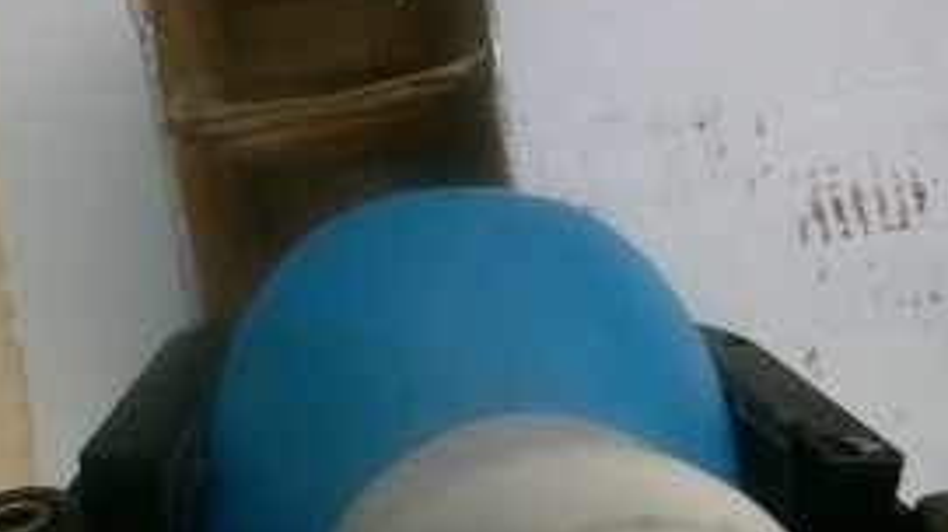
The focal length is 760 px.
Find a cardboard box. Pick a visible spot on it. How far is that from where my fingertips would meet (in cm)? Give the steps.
Where the fingertips would meet: at (443, 369), depth ~ 11.4 cm
Cardboard box: at (320, 36), depth ~ 39.0 cm
Ahead = object depth - fingertip depth = 39.0 - 11.4 = 27.6 cm
Right of the fingertips ~ -4.0 cm
Down from the fingertips ~ -15.3 cm
Straight-line distance = sqrt(ahead**2 + right**2 + down**2) = sqrt(27.6**2 + (-4.0)**2 + (-15.3)**2) = 31.8 cm
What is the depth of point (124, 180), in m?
0.399
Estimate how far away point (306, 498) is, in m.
0.076
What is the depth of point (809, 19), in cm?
39.9
